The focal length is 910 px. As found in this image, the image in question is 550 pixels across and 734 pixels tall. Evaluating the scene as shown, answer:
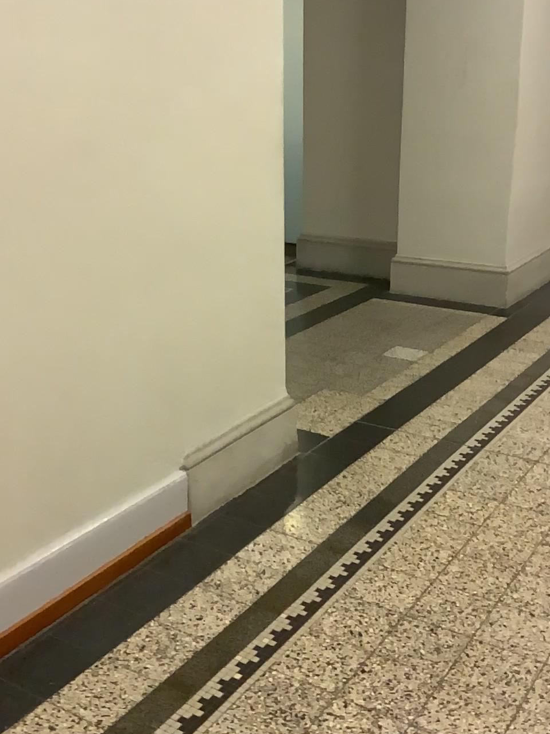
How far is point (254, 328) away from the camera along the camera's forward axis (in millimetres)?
3437

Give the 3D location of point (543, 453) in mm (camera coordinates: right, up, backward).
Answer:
(1077, -346, -3662)

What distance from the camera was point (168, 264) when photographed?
2895mm

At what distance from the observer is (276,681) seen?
2377 mm

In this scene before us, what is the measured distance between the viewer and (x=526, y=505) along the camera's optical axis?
10.7ft

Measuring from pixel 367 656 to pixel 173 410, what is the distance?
3.40 feet

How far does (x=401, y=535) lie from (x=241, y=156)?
4.61 ft

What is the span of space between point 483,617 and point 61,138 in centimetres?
177

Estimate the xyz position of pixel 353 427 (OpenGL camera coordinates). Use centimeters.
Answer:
(34, -26, -392)

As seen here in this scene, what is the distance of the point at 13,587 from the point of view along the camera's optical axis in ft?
8.26

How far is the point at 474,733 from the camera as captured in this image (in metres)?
2.18

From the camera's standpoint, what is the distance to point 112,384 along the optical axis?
2765mm

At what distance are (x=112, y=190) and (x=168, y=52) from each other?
0.47 meters

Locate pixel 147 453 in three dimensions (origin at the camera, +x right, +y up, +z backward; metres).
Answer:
(-0.41, -0.28, -2.96)

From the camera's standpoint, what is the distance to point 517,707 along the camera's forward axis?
226 cm

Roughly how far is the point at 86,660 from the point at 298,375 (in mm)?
2252

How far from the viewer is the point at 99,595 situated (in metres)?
2.73
